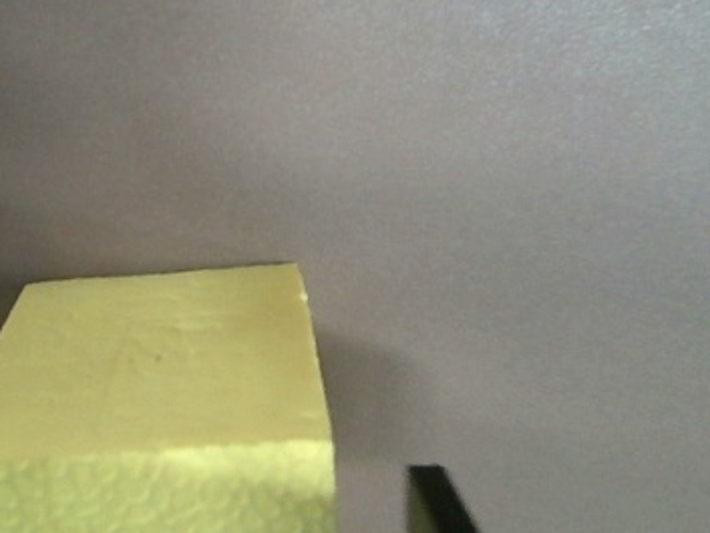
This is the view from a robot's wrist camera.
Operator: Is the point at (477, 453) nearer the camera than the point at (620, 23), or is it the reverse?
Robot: point at (620, 23)
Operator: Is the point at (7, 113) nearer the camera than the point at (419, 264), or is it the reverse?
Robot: point at (7, 113)
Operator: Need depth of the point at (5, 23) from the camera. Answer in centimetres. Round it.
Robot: 14
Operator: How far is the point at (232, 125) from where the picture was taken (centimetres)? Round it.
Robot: 15
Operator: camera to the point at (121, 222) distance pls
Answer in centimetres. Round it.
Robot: 16
